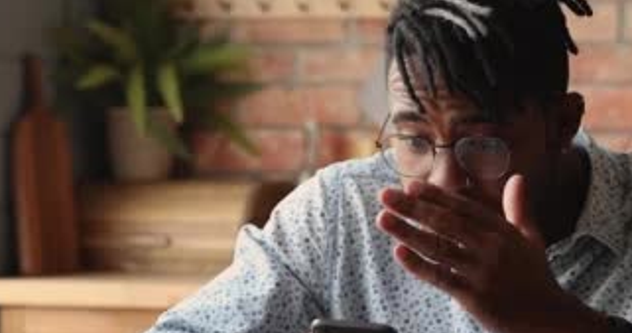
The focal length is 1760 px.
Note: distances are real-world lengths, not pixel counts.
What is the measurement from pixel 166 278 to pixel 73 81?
504 millimetres

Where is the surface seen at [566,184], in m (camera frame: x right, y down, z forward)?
(0.31, 0.02, 2.14)

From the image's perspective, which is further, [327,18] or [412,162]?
[327,18]

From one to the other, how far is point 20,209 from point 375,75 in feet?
2.59

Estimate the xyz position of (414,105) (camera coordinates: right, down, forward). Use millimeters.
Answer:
(111, -69, 1985)

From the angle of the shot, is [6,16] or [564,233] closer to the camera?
[564,233]

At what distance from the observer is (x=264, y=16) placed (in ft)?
12.3

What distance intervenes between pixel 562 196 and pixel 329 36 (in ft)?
5.42

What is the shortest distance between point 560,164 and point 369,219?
27 centimetres

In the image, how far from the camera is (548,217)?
6.95 ft

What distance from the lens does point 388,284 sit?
7.30ft

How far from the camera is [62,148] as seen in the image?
3529mm

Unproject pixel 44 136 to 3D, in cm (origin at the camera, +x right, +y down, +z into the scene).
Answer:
(-54, -6, 350)

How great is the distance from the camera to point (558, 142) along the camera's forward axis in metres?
2.08

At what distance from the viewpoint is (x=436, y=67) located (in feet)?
6.49

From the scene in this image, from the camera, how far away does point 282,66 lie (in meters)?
3.77

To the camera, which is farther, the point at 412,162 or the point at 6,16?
the point at 6,16

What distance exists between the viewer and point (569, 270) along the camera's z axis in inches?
83.1

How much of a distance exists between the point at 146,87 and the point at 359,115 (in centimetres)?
45

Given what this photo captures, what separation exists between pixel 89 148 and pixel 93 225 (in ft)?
0.79

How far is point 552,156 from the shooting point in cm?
207
